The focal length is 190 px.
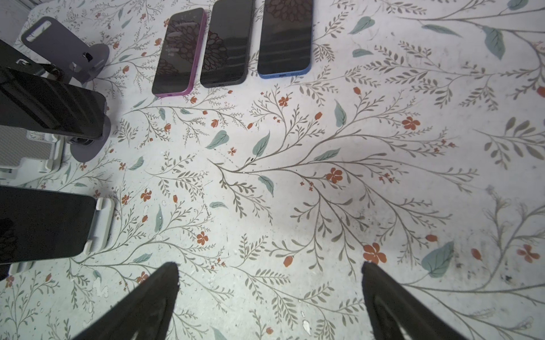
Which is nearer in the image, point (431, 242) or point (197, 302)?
point (431, 242)

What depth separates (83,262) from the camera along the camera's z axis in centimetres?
25.7

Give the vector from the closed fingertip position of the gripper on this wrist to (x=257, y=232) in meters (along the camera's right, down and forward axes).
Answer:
(-0.013, 0.019, 0.112)

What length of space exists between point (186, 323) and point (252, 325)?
7.5 centimetres

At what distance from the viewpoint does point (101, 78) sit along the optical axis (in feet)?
1.16

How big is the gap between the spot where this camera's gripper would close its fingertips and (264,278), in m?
0.11

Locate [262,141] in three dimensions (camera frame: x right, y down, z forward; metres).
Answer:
(-0.010, -0.026, 0.232)

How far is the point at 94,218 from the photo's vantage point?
0.26m

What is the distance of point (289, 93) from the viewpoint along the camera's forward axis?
0.786ft

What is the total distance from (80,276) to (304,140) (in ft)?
1.10

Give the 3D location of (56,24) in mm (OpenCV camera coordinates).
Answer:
(-329, -202, 292)

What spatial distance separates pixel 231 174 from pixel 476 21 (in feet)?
1.01

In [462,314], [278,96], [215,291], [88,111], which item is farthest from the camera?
[88,111]

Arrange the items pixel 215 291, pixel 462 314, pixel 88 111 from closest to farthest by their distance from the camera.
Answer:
pixel 462 314 < pixel 215 291 < pixel 88 111

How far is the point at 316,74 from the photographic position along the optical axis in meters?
0.24

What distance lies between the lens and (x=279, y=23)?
0.26 meters

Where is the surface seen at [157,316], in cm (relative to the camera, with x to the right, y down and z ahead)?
(-4.8, 6.0, 8.0)

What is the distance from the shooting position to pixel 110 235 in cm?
25.6

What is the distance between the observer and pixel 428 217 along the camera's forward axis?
6.69 inches

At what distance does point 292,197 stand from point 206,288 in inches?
5.11

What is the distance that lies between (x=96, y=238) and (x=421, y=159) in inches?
15.40

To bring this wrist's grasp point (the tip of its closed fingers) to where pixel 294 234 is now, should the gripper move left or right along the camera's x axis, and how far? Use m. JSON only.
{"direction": "right", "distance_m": 0.026}

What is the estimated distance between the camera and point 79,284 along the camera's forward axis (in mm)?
249

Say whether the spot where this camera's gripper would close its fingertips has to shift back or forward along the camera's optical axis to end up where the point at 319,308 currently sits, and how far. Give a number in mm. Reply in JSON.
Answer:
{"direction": "forward", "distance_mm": 80}

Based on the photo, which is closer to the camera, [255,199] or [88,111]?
[255,199]

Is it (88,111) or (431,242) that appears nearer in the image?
(431,242)

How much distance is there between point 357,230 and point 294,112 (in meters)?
0.14
